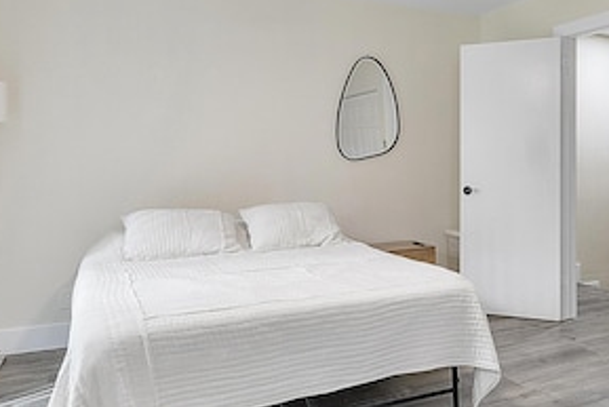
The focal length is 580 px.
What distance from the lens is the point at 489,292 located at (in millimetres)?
4381

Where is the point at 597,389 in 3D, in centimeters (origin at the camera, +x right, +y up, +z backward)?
(154, -98, -283)

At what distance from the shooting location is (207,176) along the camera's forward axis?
4.40 m

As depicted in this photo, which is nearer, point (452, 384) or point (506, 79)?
point (452, 384)

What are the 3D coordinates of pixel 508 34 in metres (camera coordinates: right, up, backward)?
(1.76, 1.45, -4.65)

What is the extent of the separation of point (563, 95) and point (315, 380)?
9.56 feet

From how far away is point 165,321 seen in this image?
7.37 ft

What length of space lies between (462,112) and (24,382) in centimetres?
329

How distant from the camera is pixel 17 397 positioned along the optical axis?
135 inches

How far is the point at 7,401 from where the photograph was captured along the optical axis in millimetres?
3368

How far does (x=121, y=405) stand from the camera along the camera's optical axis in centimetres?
211

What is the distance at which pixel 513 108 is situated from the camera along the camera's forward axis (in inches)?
165

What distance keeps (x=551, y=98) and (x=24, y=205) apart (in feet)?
11.8

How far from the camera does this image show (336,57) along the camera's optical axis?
15.1 feet

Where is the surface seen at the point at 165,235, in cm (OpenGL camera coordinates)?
(-77, -18, -378)

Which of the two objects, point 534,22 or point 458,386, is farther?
point 534,22

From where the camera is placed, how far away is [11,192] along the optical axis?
4.12 metres

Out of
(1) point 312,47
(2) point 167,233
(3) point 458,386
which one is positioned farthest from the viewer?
(1) point 312,47

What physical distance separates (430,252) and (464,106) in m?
1.19

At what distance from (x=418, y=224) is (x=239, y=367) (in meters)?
3.02

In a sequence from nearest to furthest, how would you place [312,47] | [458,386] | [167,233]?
[458,386], [167,233], [312,47]

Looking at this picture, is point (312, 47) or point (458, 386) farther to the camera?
point (312, 47)

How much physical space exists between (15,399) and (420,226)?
298 centimetres
